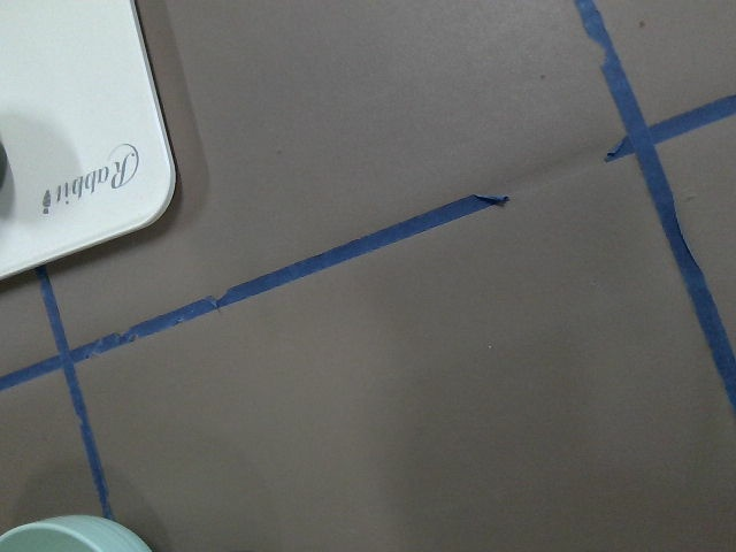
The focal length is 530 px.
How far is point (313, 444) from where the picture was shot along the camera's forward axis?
0.33 meters

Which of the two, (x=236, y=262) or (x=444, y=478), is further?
(x=236, y=262)

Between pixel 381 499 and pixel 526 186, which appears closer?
pixel 526 186

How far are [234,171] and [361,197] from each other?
0.09m

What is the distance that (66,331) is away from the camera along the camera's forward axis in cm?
38.2

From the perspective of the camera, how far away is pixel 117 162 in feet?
1.20

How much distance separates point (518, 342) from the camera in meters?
0.30

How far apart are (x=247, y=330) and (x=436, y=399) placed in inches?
5.02

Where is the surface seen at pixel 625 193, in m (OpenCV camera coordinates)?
(0.136, -0.043, 0.283)

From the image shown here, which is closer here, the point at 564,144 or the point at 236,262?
the point at 564,144

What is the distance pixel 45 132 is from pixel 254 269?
0.20 m

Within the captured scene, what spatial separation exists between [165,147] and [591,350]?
0.29 meters

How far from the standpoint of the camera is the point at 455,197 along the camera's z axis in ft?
1.01

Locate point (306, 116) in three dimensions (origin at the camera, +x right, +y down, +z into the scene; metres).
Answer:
(-0.039, -0.099, 0.333)

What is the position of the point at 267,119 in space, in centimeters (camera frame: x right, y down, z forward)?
(-6.5, -9.9, 34.0)

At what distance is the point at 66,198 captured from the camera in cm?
37.8

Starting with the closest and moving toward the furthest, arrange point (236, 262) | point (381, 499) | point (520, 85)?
point (520, 85), point (381, 499), point (236, 262)

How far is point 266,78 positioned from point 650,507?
334 millimetres

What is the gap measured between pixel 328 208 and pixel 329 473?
0.536 ft

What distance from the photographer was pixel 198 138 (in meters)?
0.35

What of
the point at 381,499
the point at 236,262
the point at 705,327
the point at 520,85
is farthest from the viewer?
the point at 236,262

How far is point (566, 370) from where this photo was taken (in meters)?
0.29

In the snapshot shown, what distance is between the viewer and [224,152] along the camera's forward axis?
0.35m
